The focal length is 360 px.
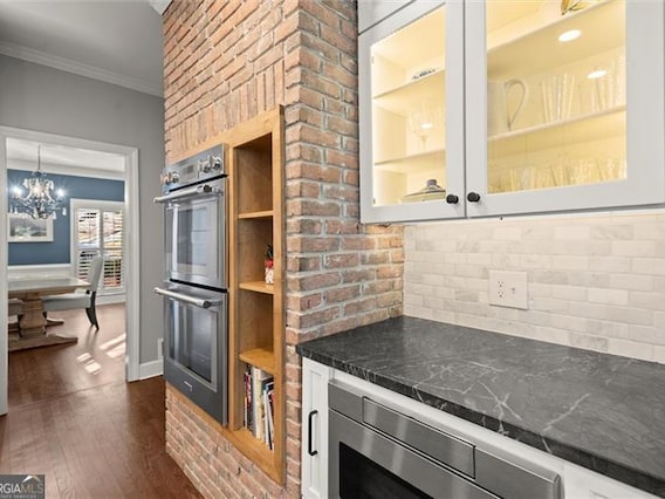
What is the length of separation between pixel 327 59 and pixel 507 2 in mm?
639

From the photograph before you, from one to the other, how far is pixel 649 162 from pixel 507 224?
584 millimetres

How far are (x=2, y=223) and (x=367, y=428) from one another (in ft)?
10.6

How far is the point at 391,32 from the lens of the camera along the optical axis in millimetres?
1327

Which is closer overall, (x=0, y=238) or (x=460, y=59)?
(x=460, y=59)

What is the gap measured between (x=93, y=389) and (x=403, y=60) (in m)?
3.63

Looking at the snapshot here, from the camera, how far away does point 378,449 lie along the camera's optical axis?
1.01m

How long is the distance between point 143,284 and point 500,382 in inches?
135

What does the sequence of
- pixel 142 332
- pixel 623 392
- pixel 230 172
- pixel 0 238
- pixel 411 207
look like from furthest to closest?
pixel 142 332 → pixel 0 238 → pixel 230 172 → pixel 411 207 → pixel 623 392

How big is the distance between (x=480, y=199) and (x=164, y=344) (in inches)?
77.9

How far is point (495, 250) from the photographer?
1403 mm

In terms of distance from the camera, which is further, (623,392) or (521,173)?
(521,173)

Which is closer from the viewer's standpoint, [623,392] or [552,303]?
[623,392]

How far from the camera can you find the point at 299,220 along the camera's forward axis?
131 centimetres

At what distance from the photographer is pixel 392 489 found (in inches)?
39.4

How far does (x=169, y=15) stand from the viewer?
225cm

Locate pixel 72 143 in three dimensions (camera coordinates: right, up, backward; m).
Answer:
(-2.25, 0.92, -3.17)

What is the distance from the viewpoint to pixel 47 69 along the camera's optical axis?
3.10 meters

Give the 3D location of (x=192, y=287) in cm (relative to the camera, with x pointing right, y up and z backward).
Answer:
(-72, -20, -187)

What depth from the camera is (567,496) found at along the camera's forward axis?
2.23ft

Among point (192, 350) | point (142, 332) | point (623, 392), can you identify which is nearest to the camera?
point (623, 392)

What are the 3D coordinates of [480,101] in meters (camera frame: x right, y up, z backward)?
(0.46, 0.46, -1.08)

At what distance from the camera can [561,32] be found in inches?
39.0
